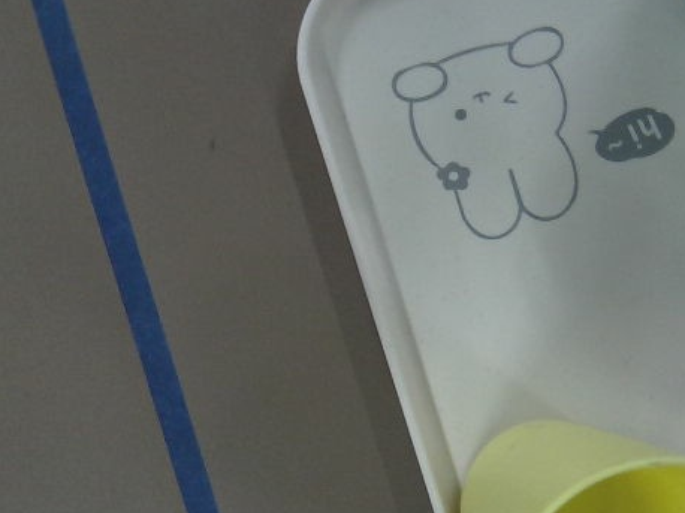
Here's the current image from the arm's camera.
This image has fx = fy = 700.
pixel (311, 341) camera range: 22.9 centimeters.
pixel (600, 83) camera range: 23.3 centimeters.
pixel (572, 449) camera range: 18.2 centimeters.
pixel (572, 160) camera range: 23.2 centimeters.
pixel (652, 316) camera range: 23.3 centimeters.
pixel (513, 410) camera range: 23.1 centimeters.
